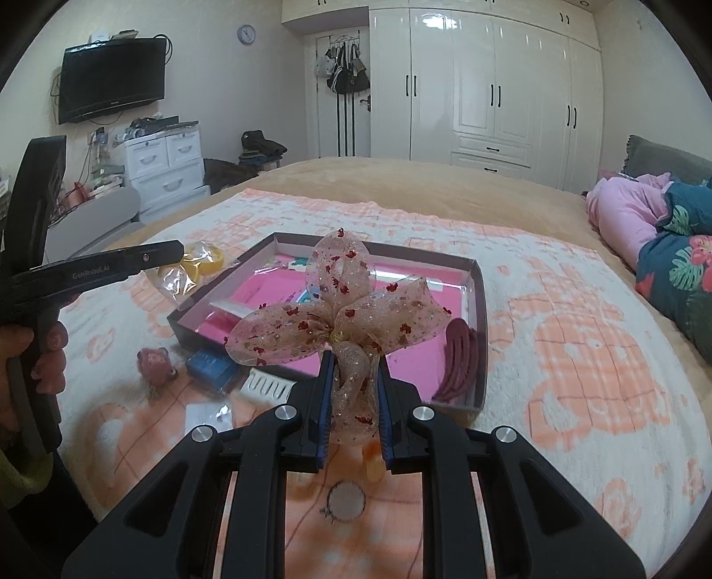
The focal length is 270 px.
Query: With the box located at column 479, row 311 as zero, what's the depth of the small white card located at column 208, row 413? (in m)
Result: About -0.079 metres
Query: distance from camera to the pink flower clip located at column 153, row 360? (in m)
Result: About 0.193 metres
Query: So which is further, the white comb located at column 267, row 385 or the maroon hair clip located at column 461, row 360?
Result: The maroon hair clip
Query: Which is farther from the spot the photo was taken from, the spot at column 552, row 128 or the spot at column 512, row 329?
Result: The spot at column 552, row 128
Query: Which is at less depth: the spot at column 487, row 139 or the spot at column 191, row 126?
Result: The spot at column 191, row 126
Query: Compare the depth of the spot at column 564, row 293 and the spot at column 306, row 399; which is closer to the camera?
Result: The spot at column 306, row 399
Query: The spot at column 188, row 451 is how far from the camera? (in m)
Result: About 0.052 metres
